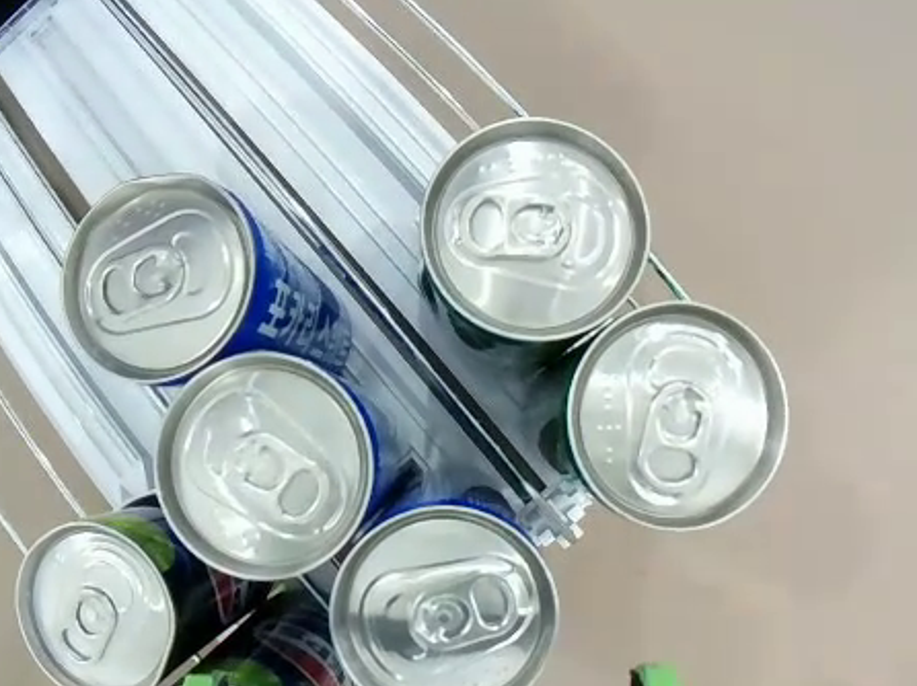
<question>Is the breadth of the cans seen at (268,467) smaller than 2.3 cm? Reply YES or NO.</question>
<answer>NO.</answer>
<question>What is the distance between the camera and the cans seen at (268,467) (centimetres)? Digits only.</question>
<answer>16</answer>
